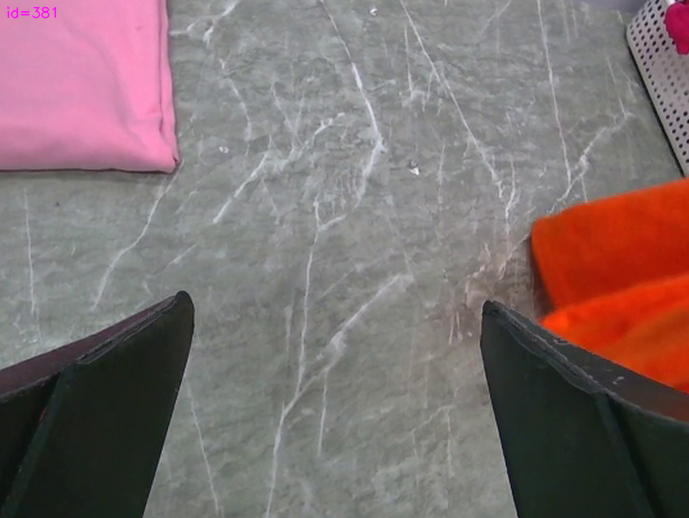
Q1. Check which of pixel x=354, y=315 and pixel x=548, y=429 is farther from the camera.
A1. pixel x=354, y=315

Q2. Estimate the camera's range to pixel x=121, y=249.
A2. 351 mm

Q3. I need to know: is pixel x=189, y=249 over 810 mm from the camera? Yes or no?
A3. no

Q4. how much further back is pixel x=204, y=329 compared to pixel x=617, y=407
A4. 278 mm

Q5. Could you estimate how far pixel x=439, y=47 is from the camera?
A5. 552 mm

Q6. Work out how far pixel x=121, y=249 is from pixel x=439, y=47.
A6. 401 mm

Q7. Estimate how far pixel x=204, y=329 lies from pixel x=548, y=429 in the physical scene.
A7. 289 mm

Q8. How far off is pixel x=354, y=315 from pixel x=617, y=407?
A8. 325 mm

